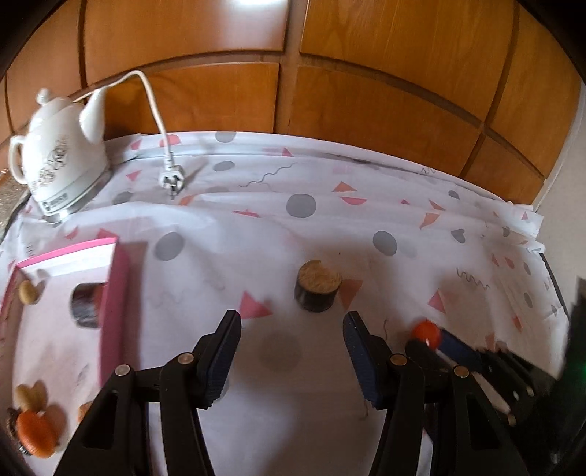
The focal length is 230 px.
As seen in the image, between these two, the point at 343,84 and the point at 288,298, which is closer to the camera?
the point at 288,298

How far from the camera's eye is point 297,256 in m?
0.20

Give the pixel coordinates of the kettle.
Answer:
(62, 157)

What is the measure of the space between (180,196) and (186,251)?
0.09 meters

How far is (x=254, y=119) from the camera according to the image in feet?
0.98

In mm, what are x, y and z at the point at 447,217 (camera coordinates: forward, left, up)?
(244, -207, 50)

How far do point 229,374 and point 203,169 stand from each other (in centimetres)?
25.3

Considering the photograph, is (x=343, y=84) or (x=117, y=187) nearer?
(x=117, y=187)

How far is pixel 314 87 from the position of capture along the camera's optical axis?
26.0 cm

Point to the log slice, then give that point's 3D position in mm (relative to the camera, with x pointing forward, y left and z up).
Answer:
(318, 290), at (155, -19, -25)

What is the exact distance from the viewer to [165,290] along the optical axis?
0.507ft

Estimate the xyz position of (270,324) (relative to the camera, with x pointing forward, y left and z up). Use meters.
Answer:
(0.156, 0.015, -0.050)

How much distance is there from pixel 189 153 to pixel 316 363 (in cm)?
31.8

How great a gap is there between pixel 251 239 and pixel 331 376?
0.13 meters

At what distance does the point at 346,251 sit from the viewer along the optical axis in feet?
0.70

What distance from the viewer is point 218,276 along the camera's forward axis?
0.563ft

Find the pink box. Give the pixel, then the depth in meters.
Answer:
[114, 293], 0.125 meters

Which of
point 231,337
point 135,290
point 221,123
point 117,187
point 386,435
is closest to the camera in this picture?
point 386,435

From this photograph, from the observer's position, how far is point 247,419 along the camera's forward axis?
4.31 inches

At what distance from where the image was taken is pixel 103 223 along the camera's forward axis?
0.18m
